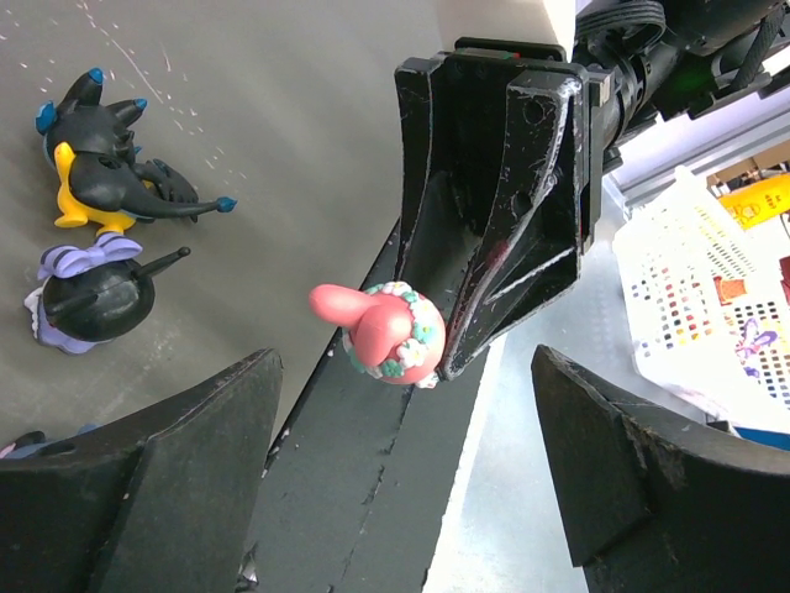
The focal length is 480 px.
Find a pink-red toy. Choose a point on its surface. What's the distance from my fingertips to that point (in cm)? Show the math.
Where the fingertips would meet: at (404, 359), depth ≈ 14.9 cm
Pink-red toy: at (393, 328), depth ≈ 17.8 cm
Ahead = object depth - fingertip depth = 17.8 - 14.9 = 2.9 cm
Right of the fingertips ≈ -0.4 cm
Down from the fingertips ≈ -0.8 cm
Total distance = √(ahead² + right² + down²) = √(2.9² + (-0.4)² + (-0.8)²) = 3.0 cm
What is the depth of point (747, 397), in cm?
48.6
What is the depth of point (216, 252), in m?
0.254
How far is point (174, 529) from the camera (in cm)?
8.2
